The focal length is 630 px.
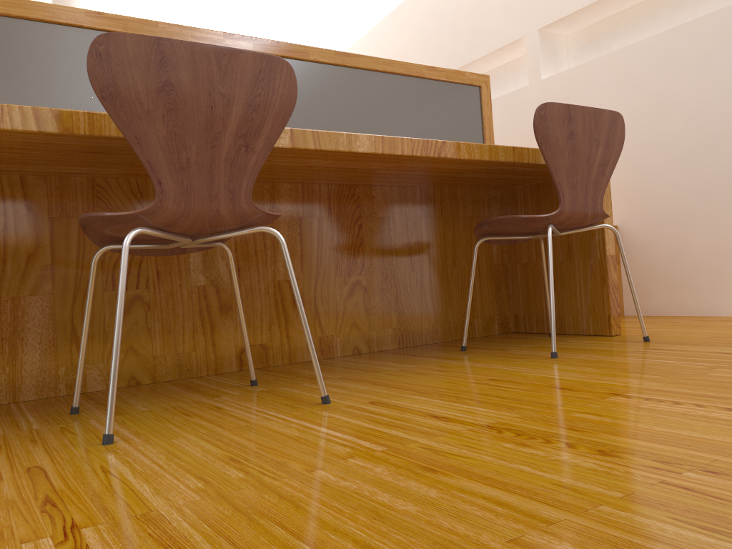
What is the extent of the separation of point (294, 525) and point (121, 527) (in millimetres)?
182

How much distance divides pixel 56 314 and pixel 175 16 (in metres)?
5.82

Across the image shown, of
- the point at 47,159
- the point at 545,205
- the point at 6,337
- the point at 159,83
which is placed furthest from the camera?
the point at 545,205

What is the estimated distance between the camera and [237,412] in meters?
1.22

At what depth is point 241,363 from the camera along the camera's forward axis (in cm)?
186

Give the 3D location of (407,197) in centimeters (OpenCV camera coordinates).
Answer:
(14, -27, 222)

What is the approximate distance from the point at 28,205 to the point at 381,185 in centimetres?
107

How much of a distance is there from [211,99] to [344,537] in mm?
841

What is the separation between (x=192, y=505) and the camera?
701 mm

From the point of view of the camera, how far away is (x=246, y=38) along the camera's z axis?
6.43 feet

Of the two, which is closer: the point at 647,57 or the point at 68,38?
the point at 68,38

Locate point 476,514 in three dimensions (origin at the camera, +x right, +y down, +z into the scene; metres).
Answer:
(0.11, 0.23, 0.62)

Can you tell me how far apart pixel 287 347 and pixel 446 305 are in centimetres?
64

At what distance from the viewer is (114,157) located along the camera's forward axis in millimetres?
1446

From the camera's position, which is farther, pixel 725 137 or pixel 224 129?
pixel 725 137

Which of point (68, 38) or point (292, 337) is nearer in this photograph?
point (68, 38)

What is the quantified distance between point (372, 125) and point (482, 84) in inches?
22.2

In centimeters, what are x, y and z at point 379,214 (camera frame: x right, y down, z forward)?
(4, -21, 215)

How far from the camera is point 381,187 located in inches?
85.1

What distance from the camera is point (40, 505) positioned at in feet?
2.43

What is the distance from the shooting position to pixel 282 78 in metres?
1.24

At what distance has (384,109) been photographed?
2243 mm

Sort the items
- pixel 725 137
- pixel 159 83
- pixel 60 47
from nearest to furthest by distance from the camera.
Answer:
pixel 159 83, pixel 60 47, pixel 725 137
